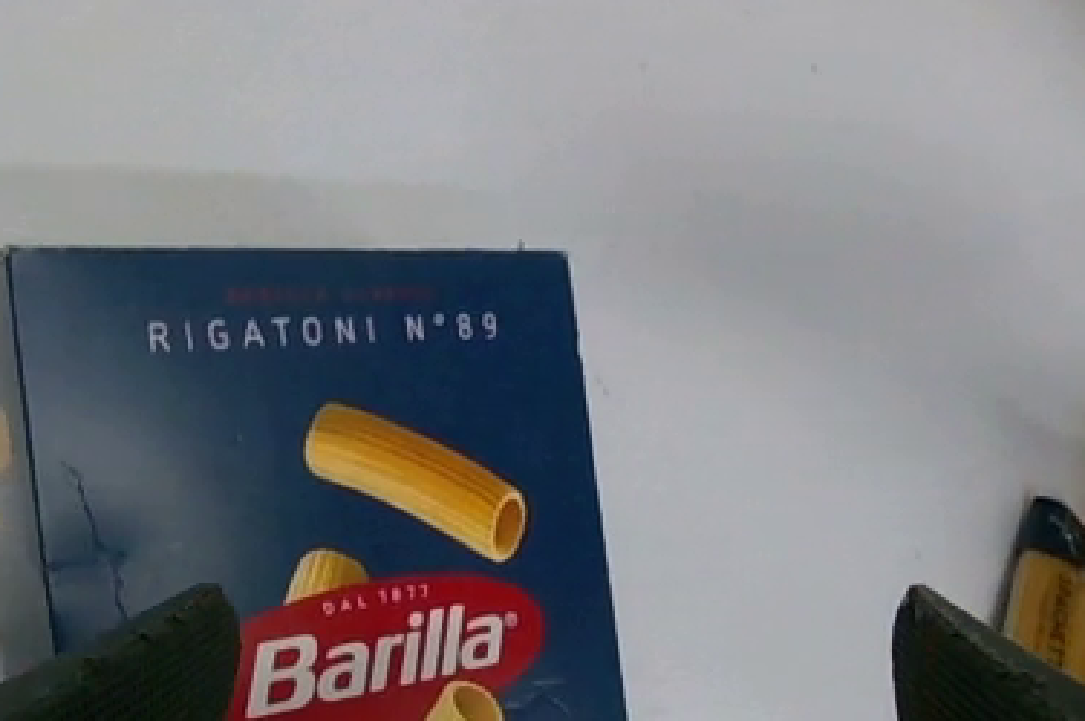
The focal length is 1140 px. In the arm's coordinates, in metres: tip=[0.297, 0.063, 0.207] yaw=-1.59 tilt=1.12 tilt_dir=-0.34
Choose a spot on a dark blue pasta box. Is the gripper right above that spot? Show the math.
Dark blue pasta box: pixel (344, 436)
Spot straight below the gripper: (280, 617)
Gap right in the picture ~ 0.013 m
Gap up in the picture ~ 0.041 m
Picture right, in the arm's axes = (cos(yaw), sin(yaw)) = (cos(-1.59), sin(-1.59)) = (-0.019, -1.000)
Picture up, in the arm's axes = (-sin(yaw), cos(yaw)) = (1.000, -0.019)
Move = gap right * picture right + gap up * picture up = 0.013 * (-0.019, -1.000) + 0.041 * (1.000, -0.019) = (0.041, -0.014) m
New position = tip + move = (0.297, 0.063) + (0.041, -0.014) = (0.338, 0.049) m
Length of the move = sqrt(0.041**2 + (-0.014)**2) = 0.043 m
Lined up (within 0.02 m)? 0.043 >= 0.02, so no
